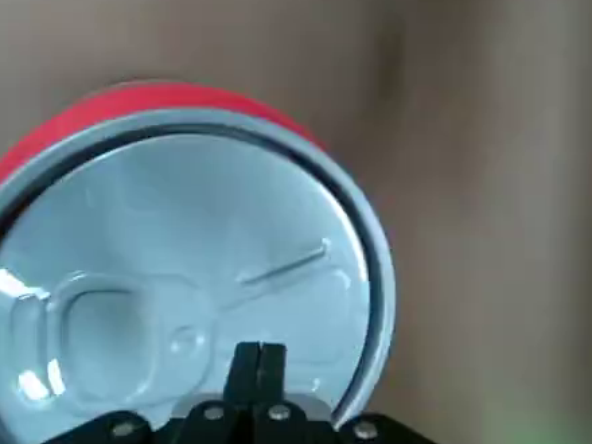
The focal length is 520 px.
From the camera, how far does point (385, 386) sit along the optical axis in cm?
48.7

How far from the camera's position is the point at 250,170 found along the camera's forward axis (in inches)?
7.72

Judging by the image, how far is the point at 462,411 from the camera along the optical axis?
0.522 meters

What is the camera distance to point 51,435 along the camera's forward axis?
19.5 centimetres

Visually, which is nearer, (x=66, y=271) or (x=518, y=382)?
(x=66, y=271)

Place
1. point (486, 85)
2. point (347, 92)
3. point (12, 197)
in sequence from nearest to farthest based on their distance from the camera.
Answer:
point (12, 197)
point (347, 92)
point (486, 85)

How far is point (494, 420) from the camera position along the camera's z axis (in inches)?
21.19

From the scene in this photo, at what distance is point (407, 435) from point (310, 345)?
0.115 meters

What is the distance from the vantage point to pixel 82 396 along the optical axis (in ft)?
0.645

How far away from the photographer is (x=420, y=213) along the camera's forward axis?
45.2cm

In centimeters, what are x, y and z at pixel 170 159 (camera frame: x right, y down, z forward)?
(-4.6, -2.3, 18.8)

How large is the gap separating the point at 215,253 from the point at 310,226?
3.8 centimetres

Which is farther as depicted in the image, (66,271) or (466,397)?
(466,397)

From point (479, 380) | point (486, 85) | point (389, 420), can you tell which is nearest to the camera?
point (389, 420)

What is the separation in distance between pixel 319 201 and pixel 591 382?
0.509m

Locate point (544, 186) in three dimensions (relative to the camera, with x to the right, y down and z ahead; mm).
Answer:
(231, -34, 485)

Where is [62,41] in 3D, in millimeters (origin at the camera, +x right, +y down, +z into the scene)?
(-155, -120, 338)

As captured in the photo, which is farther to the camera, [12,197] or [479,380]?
[479,380]

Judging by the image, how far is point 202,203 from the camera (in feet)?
0.638

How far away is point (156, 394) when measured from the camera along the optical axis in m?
0.204

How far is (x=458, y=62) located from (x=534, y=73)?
7.9 centimetres

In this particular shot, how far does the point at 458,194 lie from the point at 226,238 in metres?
0.310

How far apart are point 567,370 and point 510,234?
7.07 inches
